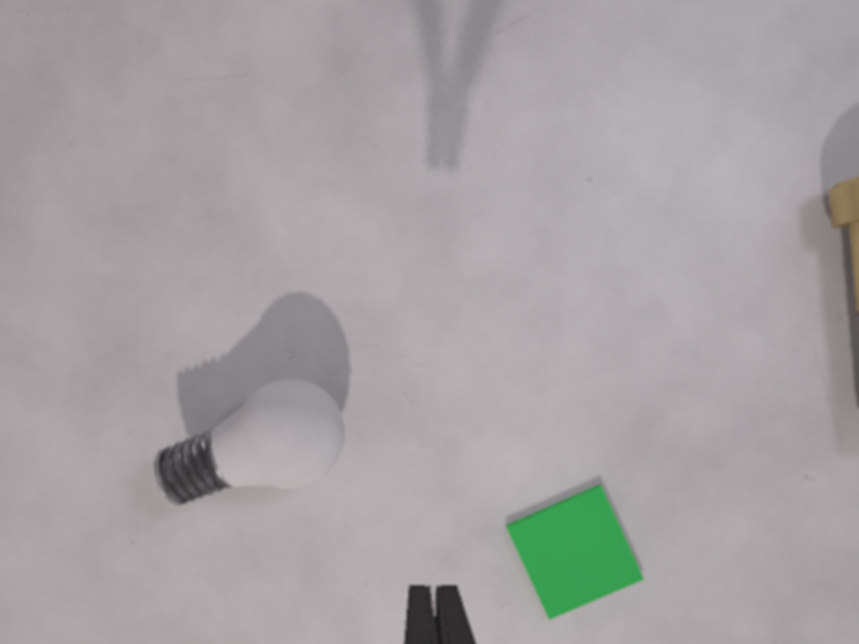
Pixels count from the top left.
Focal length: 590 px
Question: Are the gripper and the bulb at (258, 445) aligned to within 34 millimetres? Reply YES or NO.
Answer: NO

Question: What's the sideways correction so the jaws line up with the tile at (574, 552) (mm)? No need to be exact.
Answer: 70 millimetres right

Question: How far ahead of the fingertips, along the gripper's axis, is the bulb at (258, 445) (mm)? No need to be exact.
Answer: 84 millimetres

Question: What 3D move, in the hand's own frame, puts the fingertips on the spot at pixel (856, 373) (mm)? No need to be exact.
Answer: 191 millimetres right, then 34 millimetres up, then 116 millimetres forward

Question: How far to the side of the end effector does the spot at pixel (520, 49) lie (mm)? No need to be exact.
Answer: 46 millimetres right

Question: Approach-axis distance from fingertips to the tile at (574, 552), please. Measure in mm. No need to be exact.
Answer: 108 millimetres

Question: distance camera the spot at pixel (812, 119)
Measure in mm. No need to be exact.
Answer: 251 millimetres

